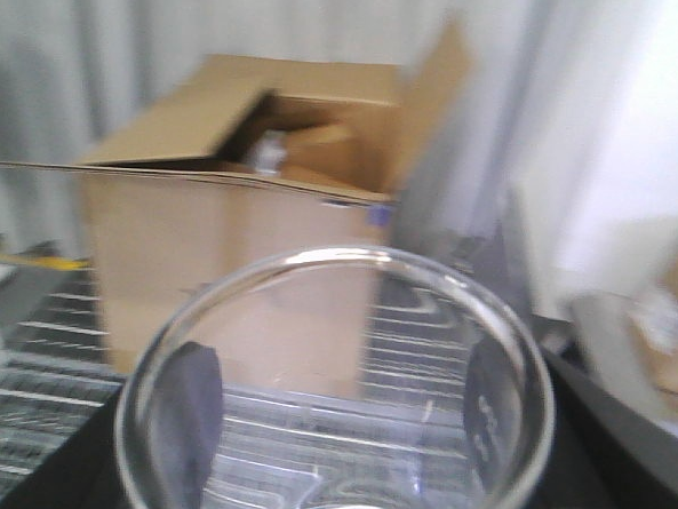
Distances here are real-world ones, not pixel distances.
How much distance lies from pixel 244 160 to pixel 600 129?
803 millimetres

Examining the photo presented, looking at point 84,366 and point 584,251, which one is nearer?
point 84,366

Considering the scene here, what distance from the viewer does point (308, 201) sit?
858mm

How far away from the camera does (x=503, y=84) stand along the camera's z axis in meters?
1.282

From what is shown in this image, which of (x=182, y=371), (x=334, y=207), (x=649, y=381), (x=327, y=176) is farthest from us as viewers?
(x=327, y=176)

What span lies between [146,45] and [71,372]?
0.775 meters

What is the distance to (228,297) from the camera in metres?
0.108

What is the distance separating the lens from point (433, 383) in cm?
11.8

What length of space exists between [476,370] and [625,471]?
37mm

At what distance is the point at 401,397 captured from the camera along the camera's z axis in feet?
0.386

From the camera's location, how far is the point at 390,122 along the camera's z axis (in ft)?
4.151

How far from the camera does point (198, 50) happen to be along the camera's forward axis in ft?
4.498

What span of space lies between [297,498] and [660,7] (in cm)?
126.7

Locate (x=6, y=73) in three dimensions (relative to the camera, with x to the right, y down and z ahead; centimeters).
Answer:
(-81.9, -44.6, 140.2)

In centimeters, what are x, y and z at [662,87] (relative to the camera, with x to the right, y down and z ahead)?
(67.3, -34.8, 116.9)

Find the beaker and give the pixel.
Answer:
(334,414)

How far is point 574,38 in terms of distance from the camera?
1.206 meters

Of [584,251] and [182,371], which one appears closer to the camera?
[182,371]
